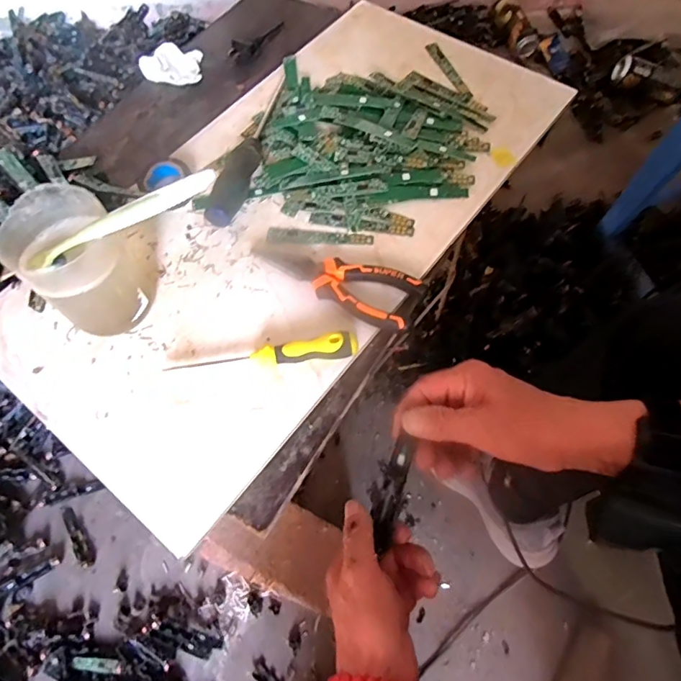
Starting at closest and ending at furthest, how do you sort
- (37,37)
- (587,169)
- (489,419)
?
(489,419), (587,169), (37,37)

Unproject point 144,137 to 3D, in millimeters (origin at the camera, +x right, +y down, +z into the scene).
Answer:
(-213, -220, 526)

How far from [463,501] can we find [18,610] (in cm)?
68.2

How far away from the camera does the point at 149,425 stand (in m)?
0.37

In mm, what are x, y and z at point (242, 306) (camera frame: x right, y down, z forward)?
(-85, -30, 424)

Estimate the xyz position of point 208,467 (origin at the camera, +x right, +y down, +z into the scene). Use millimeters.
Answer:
(-99, 95, 362)

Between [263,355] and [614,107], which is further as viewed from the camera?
[614,107]

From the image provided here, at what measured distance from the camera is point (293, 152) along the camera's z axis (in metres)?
0.48

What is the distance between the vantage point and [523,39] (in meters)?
1.09

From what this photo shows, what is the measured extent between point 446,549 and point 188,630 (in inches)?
15.41

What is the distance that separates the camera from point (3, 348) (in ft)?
1.32

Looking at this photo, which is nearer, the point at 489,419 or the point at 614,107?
the point at 489,419

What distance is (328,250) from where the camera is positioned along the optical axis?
1.452 feet

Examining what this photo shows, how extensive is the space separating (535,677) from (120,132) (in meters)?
0.86

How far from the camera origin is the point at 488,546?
0.73 m

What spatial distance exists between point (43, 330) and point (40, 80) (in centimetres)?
100.1

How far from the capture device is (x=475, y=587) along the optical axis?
0.70 m

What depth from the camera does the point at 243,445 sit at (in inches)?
14.56

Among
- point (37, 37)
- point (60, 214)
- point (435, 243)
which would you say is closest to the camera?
point (60, 214)

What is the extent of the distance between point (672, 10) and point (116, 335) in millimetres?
1269

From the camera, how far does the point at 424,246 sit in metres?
0.45

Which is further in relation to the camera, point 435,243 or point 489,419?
point 435,243

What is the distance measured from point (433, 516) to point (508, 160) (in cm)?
52.9
